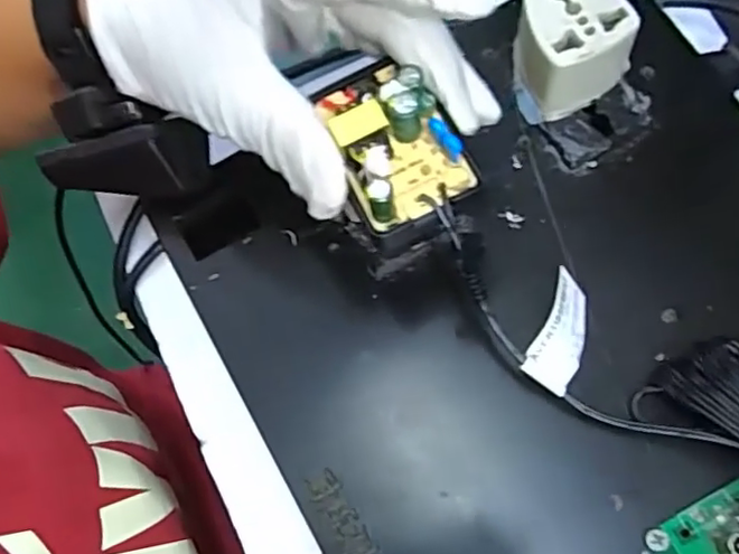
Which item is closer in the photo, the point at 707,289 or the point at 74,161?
the point at 707,289

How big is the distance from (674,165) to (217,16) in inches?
7.00

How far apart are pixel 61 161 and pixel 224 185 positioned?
0.06 meters

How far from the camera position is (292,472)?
24.7 centimetres

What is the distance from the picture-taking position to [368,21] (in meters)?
0.23

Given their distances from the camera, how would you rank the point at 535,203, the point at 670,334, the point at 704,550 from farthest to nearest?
the point at 535,203, the point at 670,334, the point at 704,550

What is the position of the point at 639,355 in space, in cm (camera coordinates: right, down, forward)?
(10.0, 3.0, 24.3)

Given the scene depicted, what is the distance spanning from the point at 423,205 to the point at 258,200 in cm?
9.6

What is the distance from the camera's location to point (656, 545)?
215 mm

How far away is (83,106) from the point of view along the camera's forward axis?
0.26 m

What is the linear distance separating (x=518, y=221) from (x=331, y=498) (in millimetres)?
129

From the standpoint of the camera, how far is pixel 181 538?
27.9cm

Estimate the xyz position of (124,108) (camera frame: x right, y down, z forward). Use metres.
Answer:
(-0.090, -0.060, 0.264)

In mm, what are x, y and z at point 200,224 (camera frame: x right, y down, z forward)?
(-70, -20, 288)

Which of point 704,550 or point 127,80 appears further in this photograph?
point 127,80

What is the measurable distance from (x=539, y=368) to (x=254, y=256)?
0.12 metres

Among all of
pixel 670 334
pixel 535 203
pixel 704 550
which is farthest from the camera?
pixel 535 203

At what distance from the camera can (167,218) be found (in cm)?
28.9

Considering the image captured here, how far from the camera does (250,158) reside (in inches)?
11.67

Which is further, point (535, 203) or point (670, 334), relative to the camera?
point (535, 203)

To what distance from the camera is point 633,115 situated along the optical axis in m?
0.28

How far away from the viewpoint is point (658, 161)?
0.900ft

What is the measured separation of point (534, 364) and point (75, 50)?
0.20 meters
